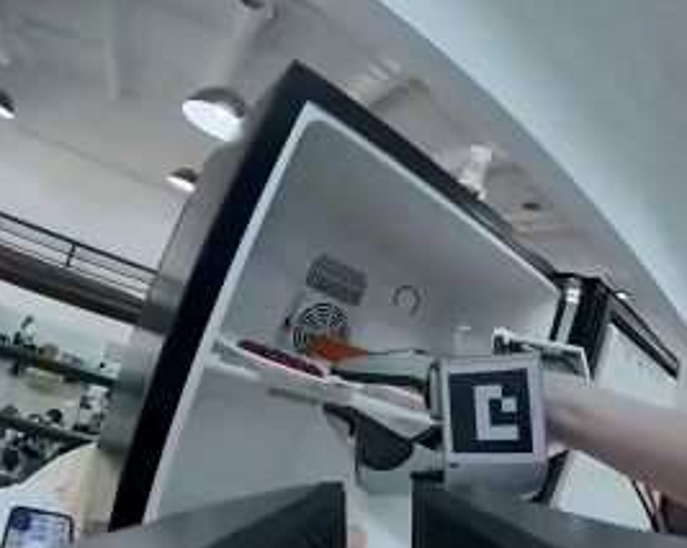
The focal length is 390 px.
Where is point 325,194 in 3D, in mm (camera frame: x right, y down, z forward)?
(-19, -83, 398)

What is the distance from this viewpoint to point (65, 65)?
3.797m

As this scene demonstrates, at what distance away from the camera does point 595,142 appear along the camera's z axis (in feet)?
6.256

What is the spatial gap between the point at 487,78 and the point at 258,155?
5.094 ft

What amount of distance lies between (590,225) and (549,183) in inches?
19.69

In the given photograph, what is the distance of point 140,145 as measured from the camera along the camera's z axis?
173.17 inches

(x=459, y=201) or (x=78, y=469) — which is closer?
(x=459, y=201)

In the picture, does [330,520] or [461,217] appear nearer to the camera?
[330,520]

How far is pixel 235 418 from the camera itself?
465 mm

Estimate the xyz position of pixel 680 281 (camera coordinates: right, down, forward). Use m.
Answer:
(2.973, 0.046, 2.744)

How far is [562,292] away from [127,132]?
16.838 feet

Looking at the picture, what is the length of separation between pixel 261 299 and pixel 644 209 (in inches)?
113.95

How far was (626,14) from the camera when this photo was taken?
1.901 meters

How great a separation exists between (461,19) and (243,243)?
1.624 metres

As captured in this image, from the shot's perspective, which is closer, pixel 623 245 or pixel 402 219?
pixel 402 219

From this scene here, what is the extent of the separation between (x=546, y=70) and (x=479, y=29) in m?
0.496

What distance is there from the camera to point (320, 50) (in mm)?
3295

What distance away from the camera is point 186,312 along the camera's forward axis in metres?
0.237

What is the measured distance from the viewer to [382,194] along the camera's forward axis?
1.190 ft

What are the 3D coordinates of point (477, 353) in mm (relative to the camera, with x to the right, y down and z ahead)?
(91, 55, 252)

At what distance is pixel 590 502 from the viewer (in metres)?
0.434

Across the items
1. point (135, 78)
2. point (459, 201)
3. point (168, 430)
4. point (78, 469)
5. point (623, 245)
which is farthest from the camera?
point (135, 78)

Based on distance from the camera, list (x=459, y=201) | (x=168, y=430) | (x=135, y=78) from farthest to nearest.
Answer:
(x=135, y=78) → (x=459, y=201) → (x=168, y=430)
